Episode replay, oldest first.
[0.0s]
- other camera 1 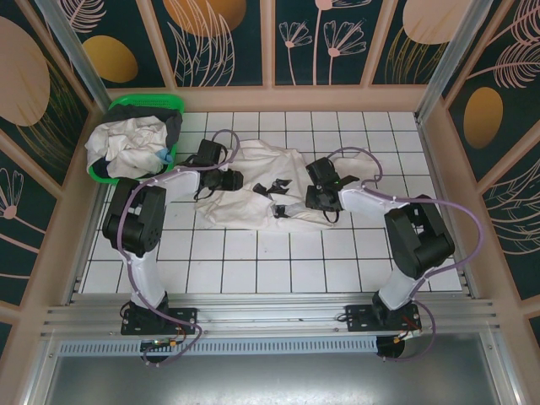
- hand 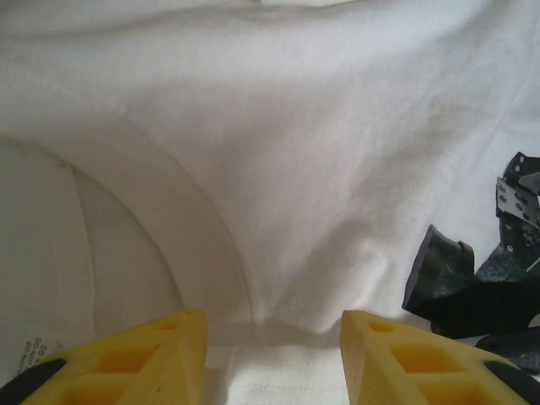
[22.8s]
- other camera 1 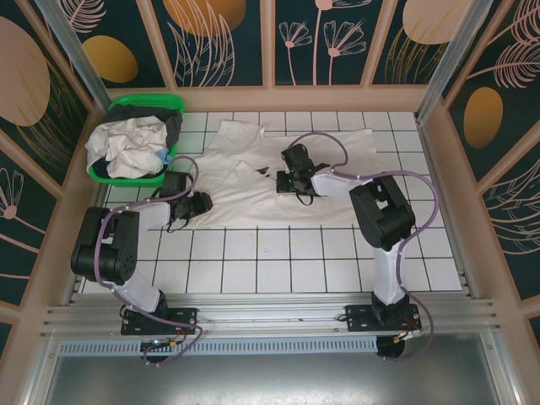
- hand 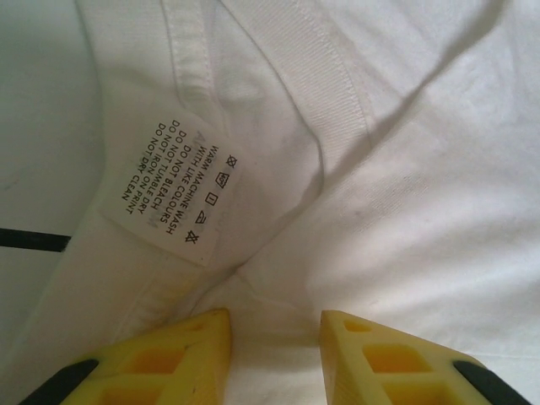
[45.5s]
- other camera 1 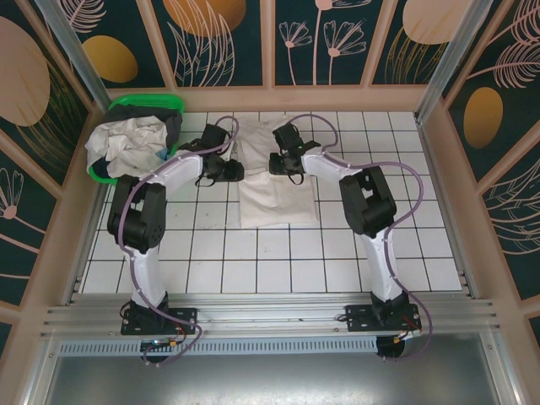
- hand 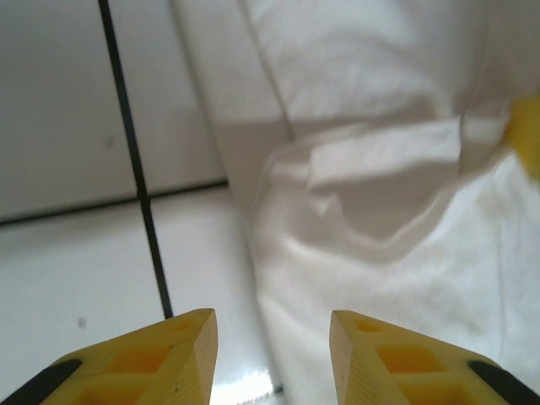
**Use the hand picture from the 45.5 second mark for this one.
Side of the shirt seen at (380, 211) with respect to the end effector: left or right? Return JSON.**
{"answer": "right"}

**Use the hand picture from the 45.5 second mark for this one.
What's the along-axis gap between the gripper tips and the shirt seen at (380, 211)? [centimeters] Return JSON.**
{"answer_cm": 8.0}

